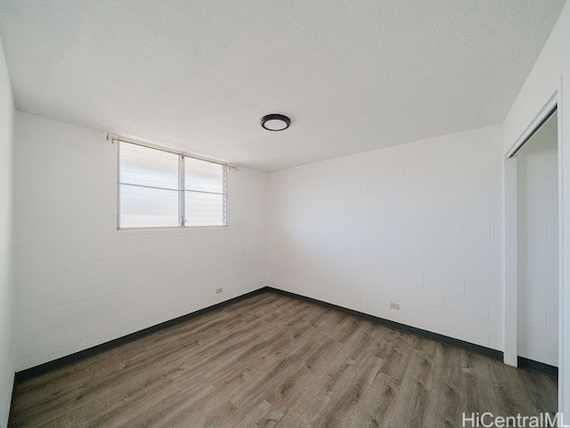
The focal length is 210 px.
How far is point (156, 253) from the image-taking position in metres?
2.81

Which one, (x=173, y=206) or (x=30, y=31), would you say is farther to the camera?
(x=173, y=206)

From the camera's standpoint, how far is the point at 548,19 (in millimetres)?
1066

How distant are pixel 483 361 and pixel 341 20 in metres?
3.28

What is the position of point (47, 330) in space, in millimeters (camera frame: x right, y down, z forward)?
(-2310, 1126, 2015)

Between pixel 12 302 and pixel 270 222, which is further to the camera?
pixel 270 222

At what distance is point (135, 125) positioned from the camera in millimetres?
2249

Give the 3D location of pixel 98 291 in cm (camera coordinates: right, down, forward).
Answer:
(-208, 87, 232)

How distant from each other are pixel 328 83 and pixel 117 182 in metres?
2.57

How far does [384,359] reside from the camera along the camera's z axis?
7.38 ft

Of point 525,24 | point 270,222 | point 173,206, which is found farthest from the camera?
point 270,222

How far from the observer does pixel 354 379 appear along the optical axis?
6.43 feet

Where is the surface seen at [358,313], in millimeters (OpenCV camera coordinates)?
(1104, 1506, 3210)

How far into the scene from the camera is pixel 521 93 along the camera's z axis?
1.65 m

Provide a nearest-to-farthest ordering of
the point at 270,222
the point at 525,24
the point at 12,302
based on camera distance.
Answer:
the point at 525,24 < the point at 12,302 < the point at 270,222

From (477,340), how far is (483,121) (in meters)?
2.36

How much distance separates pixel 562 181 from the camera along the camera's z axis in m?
1.01

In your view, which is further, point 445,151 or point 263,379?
point 445,151

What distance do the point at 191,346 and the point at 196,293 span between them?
873mm

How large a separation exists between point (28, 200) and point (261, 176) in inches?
126

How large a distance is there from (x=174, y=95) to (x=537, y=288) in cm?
379

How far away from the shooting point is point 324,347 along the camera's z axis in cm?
245

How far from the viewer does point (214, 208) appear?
3602mm
